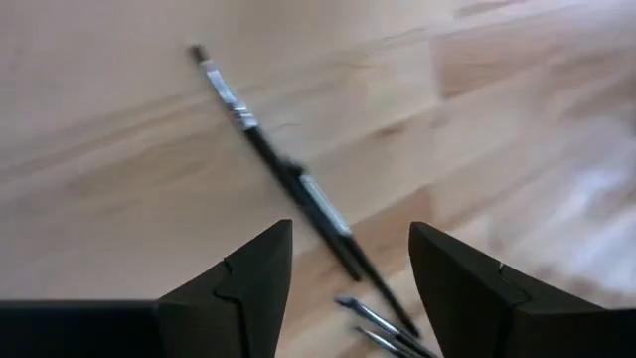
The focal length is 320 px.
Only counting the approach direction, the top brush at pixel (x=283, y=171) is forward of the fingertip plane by 0.05 meters.
